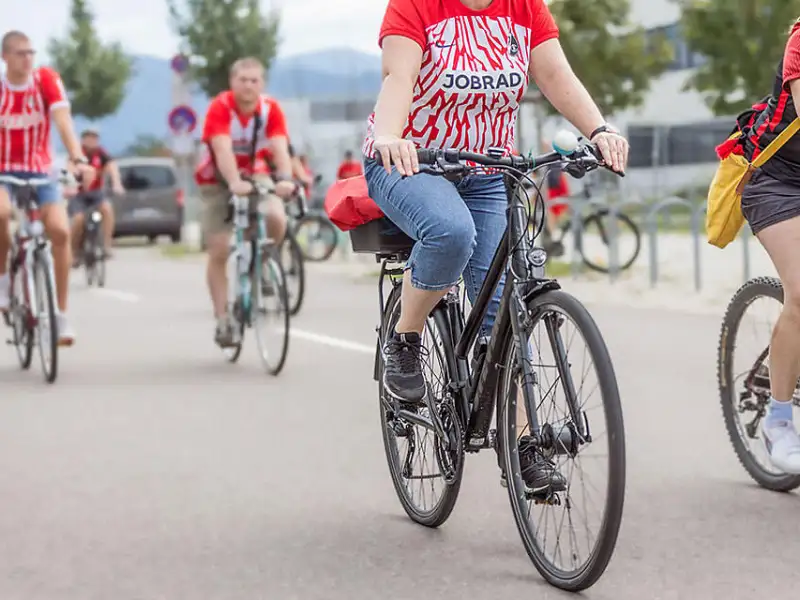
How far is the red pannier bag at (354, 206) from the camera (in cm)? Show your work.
Opposite edges: (328, 218), (373, 200)
Physical size ≈ 15.2 cm
Apparent size = √((373 - 328)² + (218 - 200)²) = 48 px
Focal length ≈ 1640 px
Depth = focal length · physical size / apparent size = 1640 · 15.2 / 48 = 519.3 cm
